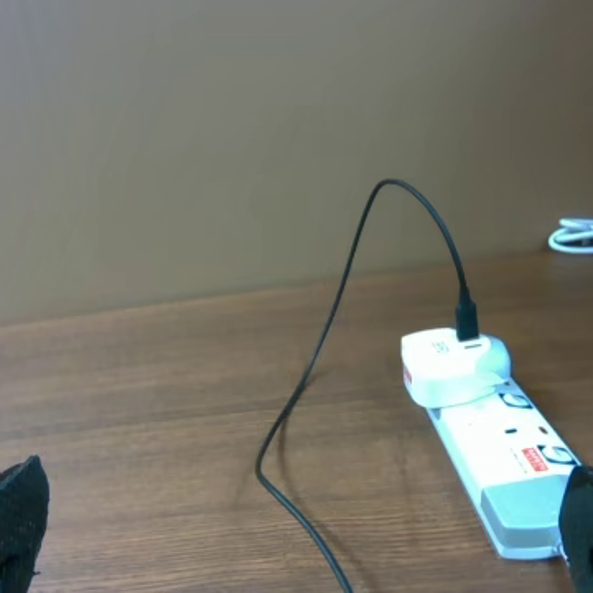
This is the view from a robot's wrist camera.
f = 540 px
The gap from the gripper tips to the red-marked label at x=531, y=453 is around 257 millimeters.
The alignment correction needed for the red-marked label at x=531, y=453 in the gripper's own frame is 130 millimeters right and 141 millimeters down.
